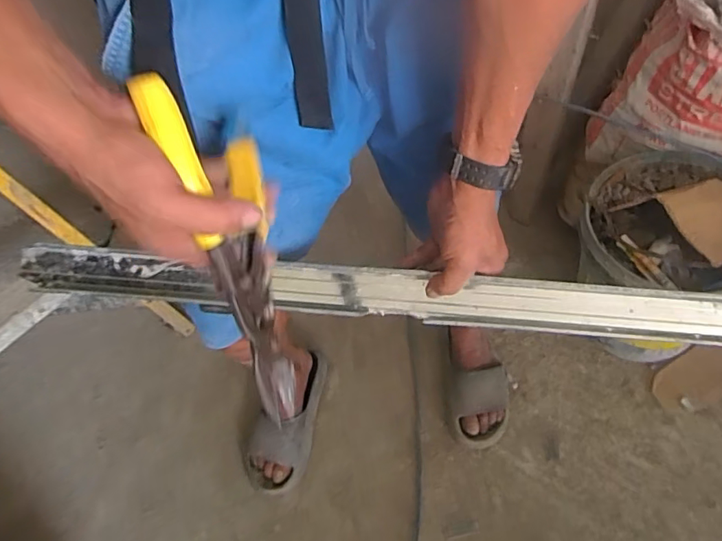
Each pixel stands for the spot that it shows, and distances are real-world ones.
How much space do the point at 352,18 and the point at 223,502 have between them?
0.900 meters

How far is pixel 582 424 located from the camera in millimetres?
903

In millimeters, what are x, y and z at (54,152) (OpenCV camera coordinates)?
(-169, -68, 310)

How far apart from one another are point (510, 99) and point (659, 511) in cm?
80.6

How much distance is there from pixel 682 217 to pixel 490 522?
0.612 meters

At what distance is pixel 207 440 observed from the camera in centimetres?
107.8

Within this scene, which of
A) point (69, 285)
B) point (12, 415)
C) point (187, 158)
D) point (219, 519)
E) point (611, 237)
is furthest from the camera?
point (12, 415)

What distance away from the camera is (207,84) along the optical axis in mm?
443

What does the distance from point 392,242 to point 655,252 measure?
25.60 inches

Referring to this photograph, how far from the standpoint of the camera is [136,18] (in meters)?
0.417

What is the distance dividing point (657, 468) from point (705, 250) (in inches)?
16.64

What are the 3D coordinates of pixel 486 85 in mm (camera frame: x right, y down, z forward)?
(99, -144, 363)

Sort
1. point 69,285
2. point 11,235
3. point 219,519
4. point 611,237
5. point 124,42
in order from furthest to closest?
point 11,235, point 219,519, point 611,237, point 69,285, point 124,42

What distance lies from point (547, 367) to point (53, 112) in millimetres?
925

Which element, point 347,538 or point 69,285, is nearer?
point 69,285

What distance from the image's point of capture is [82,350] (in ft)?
4.093

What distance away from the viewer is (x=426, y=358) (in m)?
1.045

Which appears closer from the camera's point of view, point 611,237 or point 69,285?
point 69,285

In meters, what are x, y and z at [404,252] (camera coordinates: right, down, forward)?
(0.119, -0.048, 1.238)

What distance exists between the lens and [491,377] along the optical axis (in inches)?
37.51

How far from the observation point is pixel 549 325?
47.3 centimetres

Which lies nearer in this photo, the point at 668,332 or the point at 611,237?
the point at 668,332

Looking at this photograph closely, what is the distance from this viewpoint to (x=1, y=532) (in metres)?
1.075
